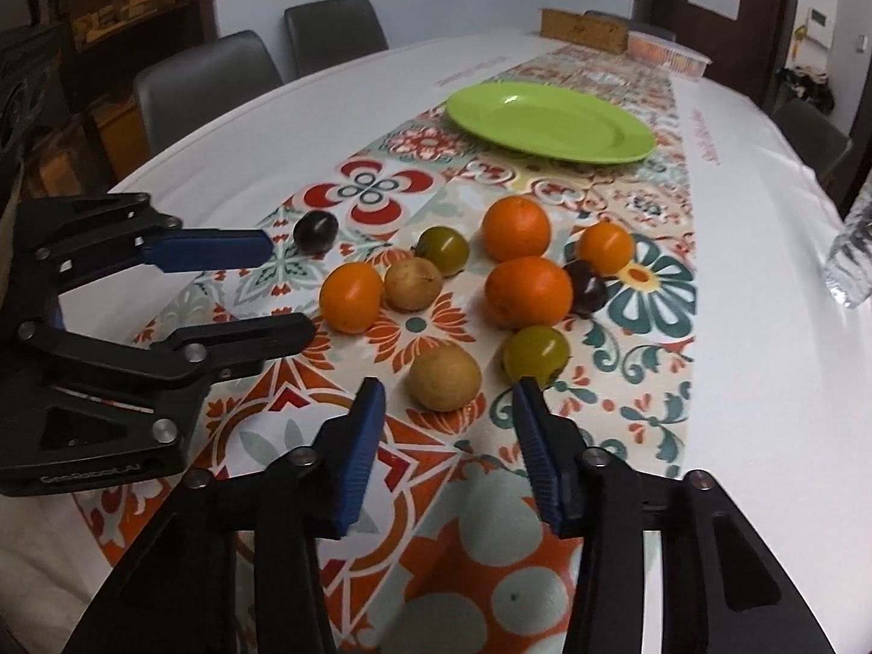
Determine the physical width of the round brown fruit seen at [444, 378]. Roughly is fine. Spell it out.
one inch
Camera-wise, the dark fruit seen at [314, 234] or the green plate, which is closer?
the dark fruit
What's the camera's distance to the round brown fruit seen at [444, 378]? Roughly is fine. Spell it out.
five inches
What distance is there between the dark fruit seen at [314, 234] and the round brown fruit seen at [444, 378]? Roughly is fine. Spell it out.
five inches
